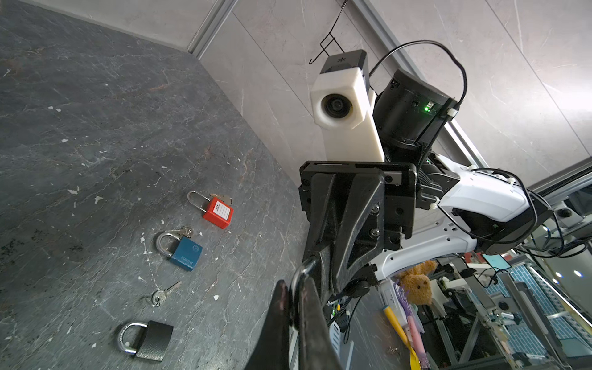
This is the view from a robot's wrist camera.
where is the small key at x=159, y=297 relative to the camera? answer as x, y, z in centimetres, using x right, y up, z backward. Answer: (-17.1, -14.3, -25.9)
